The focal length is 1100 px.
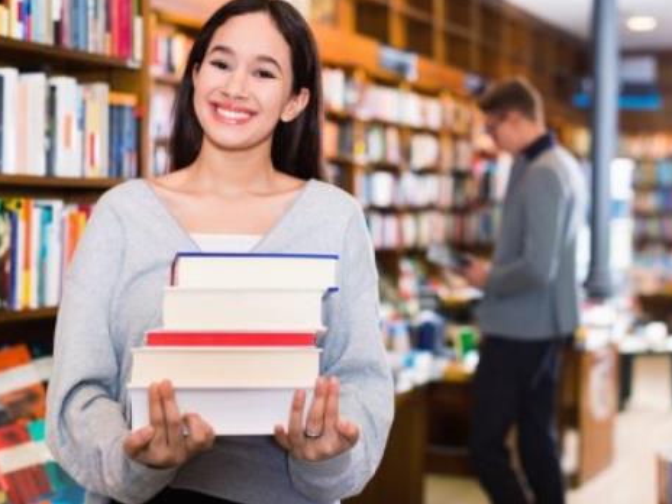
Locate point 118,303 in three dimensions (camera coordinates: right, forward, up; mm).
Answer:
(-268, 1365, -63)

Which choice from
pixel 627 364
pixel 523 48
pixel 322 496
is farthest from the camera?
pixel 523 48

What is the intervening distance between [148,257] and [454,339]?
3.94m

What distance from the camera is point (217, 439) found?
1375 mm

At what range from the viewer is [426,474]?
17.8ft

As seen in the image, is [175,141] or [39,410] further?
[39,410]

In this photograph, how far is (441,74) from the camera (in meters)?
8.19

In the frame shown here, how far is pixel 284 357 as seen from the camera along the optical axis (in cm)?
122

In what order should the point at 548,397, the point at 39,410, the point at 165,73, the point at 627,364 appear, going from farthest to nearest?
1. the point at 627,364
2. the point at 165,73
3. the point at 548,397
4. the point at 39,410

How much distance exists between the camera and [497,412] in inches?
150

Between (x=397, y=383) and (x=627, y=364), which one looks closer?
(x=397, y=383)

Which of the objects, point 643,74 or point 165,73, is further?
point 643,74

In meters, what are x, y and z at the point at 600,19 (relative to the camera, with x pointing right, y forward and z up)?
(1.67, 6.93, 1.46)

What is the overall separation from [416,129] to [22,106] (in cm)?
561

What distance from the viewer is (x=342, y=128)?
6.86m

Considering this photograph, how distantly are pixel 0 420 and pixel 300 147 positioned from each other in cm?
146

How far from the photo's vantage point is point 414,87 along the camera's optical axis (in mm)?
8100

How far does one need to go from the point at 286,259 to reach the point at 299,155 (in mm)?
335

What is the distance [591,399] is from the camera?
17.3ft

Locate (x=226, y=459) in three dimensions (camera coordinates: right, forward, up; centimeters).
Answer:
(-14, 138, -26)

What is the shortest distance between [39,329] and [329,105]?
11.8 feet

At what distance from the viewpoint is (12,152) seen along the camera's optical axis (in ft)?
8.95

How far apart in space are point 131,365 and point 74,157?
1.67m
